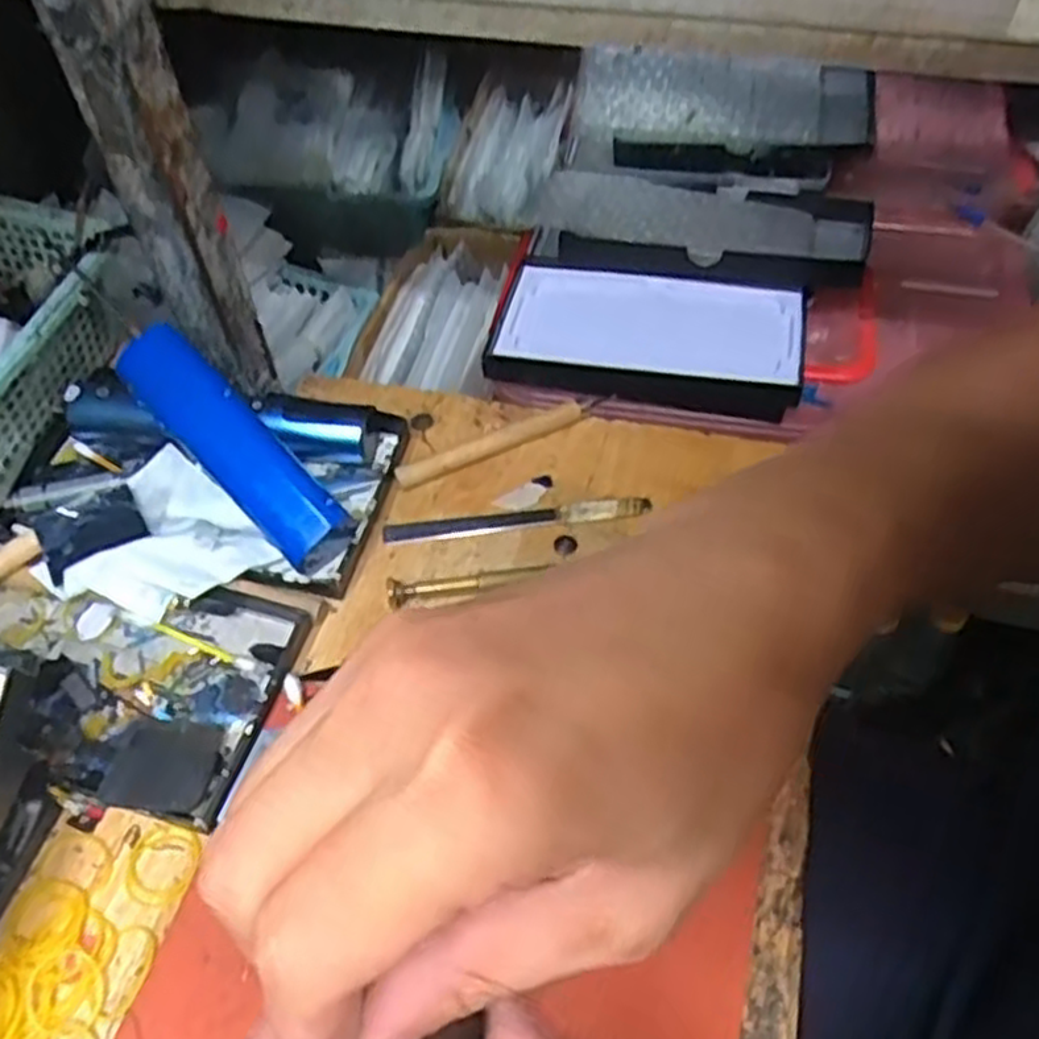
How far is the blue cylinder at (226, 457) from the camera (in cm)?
42.0
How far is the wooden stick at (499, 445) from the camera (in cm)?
46.6
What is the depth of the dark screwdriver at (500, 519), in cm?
44.2
